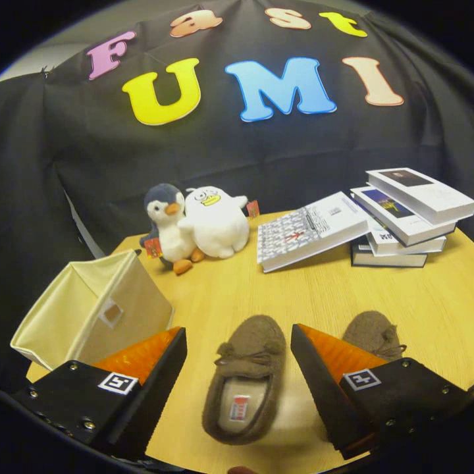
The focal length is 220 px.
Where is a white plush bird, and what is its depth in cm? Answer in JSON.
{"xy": [216, 222], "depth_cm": 49.3}
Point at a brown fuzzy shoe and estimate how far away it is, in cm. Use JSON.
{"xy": [257, 382], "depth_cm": 22.9}
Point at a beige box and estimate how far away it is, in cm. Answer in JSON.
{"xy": [102, 308], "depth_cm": 22.8}
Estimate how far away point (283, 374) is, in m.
0.249
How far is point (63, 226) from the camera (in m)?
0.740
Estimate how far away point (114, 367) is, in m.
0.078
